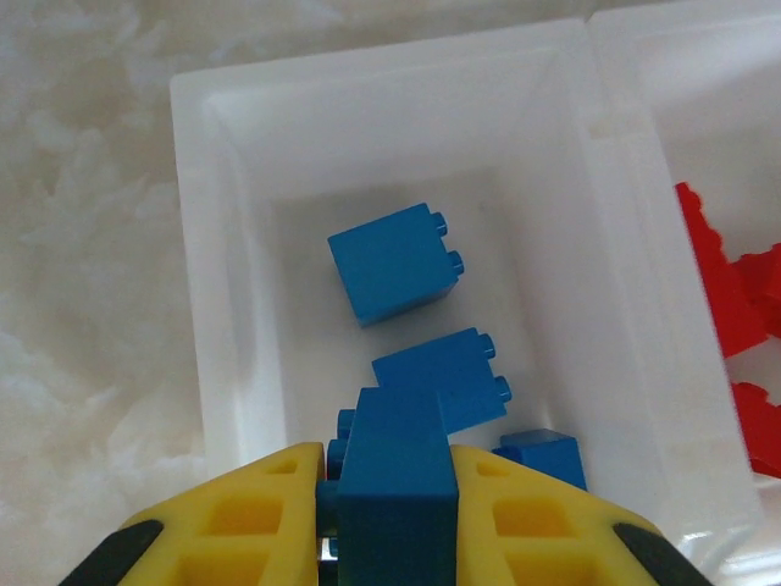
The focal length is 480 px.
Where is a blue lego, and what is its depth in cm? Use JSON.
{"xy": [393, 429], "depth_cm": 9.1}
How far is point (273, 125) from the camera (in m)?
0.147
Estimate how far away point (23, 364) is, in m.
0.197
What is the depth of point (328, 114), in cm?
14.7
